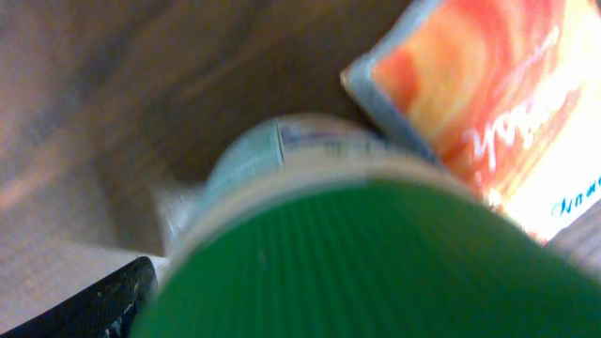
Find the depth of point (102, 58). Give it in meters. roughly 0.085 m
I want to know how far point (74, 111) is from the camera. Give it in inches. roughly 3.5 in
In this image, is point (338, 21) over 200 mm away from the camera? nope
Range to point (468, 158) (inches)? roughly 3.7 in
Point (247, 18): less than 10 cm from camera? yep
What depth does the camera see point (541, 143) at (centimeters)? roughly 9.6 cm
